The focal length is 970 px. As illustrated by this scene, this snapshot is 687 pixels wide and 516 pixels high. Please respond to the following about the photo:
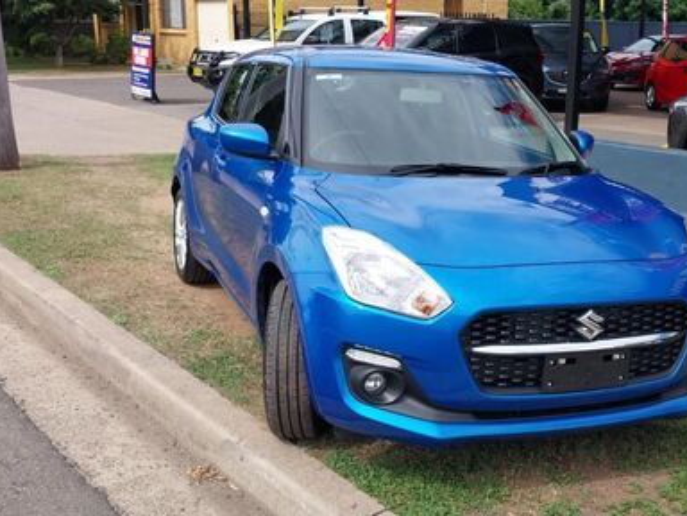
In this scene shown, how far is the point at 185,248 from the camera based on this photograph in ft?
20.9

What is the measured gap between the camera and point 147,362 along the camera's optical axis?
4.89 meters

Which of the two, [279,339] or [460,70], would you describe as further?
[460,70]

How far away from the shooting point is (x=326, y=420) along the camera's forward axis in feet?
11.8

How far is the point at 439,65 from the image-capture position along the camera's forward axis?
198 inches

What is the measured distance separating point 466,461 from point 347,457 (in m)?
0.46

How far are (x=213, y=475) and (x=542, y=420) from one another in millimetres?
1401

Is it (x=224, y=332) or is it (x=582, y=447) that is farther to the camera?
(x=224, y=332)

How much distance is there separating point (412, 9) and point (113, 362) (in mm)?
29849

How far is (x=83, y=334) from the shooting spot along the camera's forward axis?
5462mm

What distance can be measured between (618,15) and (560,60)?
39.5m

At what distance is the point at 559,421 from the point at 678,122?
663 centimetres

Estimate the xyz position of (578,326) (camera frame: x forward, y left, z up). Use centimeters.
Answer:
(333, -82, -24)

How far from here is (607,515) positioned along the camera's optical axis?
3371 mm

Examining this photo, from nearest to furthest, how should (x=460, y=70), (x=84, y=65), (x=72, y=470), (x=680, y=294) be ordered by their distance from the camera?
(x=680, y=294)
(x=72, y=470)
(x=460, y=70)
(x=84, y=65)

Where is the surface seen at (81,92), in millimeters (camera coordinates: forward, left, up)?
(22942, 6034, 3826)

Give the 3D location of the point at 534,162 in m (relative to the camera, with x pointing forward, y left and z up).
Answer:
(4.58, -0.91, 0.46)

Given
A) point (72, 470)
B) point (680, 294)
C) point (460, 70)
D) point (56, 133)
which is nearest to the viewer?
point (680, 294)

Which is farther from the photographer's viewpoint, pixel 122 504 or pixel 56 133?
pixel 56 133

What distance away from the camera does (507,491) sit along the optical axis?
11.6ft

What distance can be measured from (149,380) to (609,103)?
59.4 feet

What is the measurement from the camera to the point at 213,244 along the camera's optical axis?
17.7 feet

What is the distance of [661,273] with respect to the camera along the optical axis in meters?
3.49
